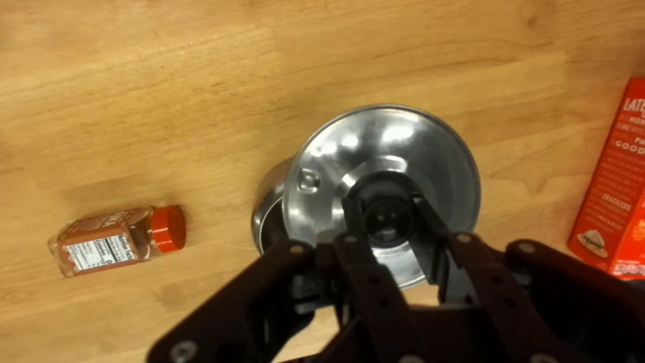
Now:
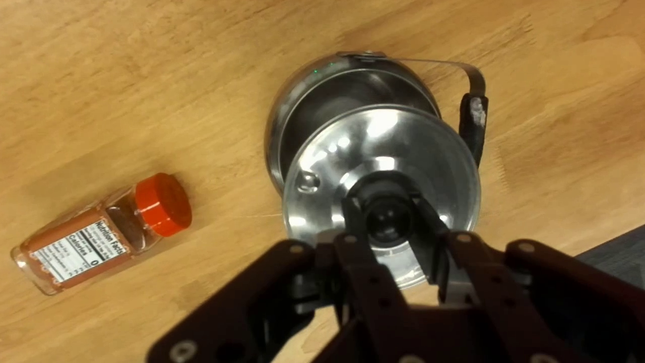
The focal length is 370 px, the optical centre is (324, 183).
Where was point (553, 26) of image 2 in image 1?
hidden
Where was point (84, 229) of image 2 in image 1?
[109, 237]
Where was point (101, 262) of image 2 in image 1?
[113, 262]
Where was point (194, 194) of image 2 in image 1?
[191, 222]
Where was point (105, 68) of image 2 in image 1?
[149, 124]
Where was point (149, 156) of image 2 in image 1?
[165, 189]
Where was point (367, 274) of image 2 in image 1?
on the gripper
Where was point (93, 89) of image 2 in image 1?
[136, 135]
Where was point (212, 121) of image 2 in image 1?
[218, 175]
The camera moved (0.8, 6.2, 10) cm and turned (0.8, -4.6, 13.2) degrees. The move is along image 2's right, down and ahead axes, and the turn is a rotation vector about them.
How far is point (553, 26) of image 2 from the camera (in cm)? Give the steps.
Match in image 1: hidden, so can't triangulate
Depth by eye ~ 27.0 cm
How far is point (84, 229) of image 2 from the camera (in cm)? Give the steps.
Match in image 1: (109, 237)
Lens distortion: small
With the camera's turn undone = (109, 237) rotated by (-0.8, 4.6, -13.2) degrees = (164, 283)
Shift in x = 164 - 84 = 80 px
Pixels from centre = 164 - 324 = -160 px
Depth = (focal length * move right - pixels from centre * move ahead) / shift = (370 * 0.8 - (-160) * 10) / 80 = (296 - (-1600)) / 80 = 1896 / 80 = 23.7 cm
